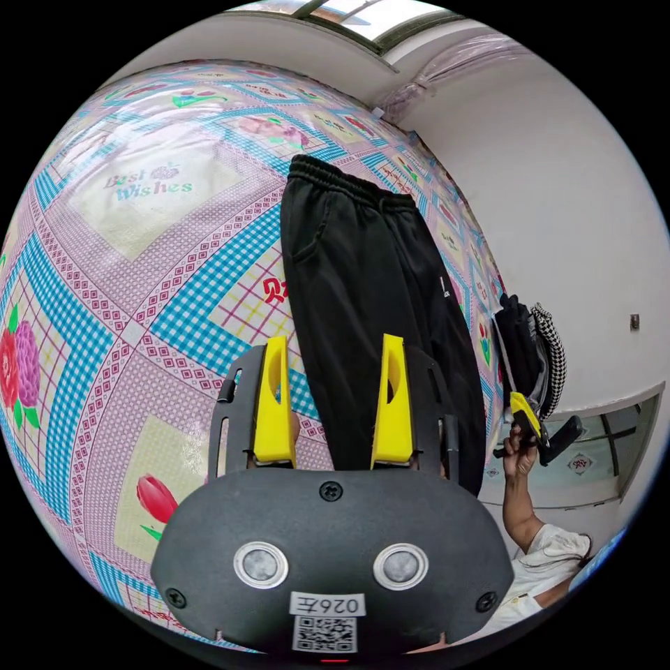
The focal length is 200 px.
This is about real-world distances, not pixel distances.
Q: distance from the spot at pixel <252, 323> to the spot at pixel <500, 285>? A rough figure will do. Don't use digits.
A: one hundred thirty centimetres
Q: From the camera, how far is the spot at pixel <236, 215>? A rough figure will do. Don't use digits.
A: seventeen centimetres
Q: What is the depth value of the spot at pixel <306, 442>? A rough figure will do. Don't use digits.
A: sixteen centimetres
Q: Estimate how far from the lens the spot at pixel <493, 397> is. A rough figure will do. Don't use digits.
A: fifty-two centimetres
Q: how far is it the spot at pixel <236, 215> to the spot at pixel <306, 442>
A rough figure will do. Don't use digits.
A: twenty-four centimetres
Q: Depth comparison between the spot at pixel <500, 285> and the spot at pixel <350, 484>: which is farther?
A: the spot at pixel <500, 285>
